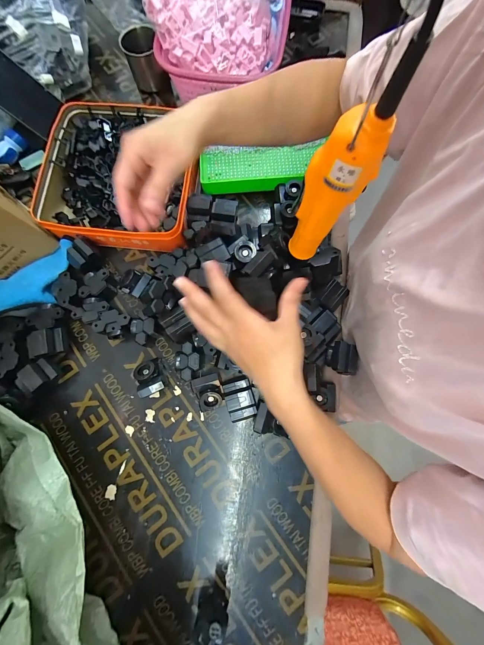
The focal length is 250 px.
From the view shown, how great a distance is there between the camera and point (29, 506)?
0.293 metres

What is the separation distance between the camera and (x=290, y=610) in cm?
33.3

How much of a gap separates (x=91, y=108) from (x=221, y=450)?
626 millimetres

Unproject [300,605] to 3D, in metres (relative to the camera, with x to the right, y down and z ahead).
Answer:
(0.079, 0.382, 0.332)

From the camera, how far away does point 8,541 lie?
12.66 inches

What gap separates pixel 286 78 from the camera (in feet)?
0.905

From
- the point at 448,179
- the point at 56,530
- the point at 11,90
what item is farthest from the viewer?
the point at 11,90

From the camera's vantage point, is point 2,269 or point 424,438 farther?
point 2,269

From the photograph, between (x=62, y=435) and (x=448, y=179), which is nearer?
(x=448, y=179)

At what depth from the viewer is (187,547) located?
349 mm

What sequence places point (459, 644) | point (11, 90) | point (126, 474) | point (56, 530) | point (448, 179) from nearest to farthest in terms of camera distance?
point (448, 179), point (56, 530), point (126, 474), point (11, 90), point (459, 644)

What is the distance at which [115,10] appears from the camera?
18.59 inches

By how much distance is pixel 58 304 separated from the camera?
1.263 feet

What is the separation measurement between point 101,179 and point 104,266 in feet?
0.478

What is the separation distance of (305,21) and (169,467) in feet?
3.036

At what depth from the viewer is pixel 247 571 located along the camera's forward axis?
1.119 ft

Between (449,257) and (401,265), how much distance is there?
4.3 cm

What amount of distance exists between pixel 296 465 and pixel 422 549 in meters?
0.181

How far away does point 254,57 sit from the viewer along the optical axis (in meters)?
0.421

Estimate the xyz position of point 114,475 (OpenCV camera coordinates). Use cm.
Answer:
(-19.1, 22.8, 36.7)

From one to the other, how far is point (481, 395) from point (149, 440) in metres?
0.392

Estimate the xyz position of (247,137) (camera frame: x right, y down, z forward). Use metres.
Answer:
(0.006, -0.220, 0.292)
